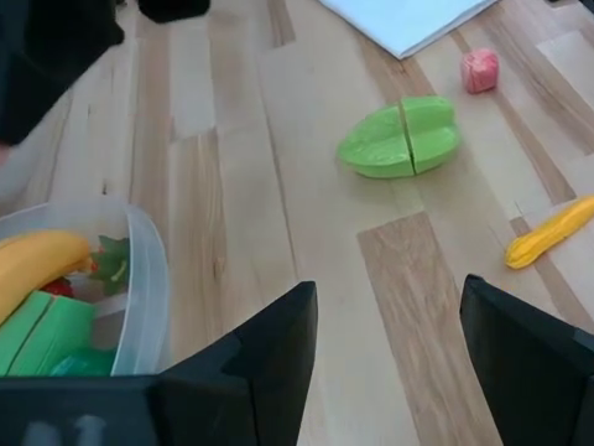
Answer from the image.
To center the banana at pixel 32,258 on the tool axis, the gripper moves 0.191 m to the left and 0.039 m down.
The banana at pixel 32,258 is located 0.223 m from the end effector's fingertips.
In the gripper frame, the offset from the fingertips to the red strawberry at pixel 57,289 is 0.189 m to the left, 0.063 m down and 0.118 m forward.
